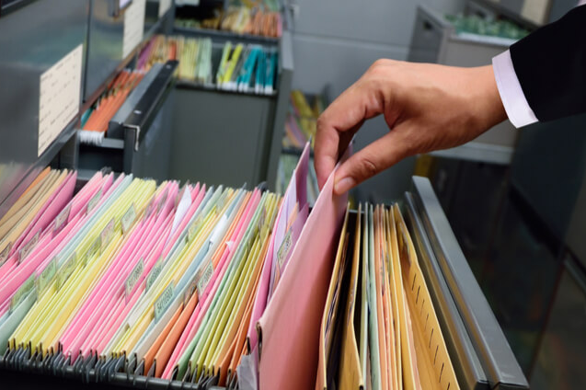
object length the white shirt cuff: 8 centimeters
depth order the document in folder at (302, 303) vs the white note card at (59, 97) - farther: The white note card
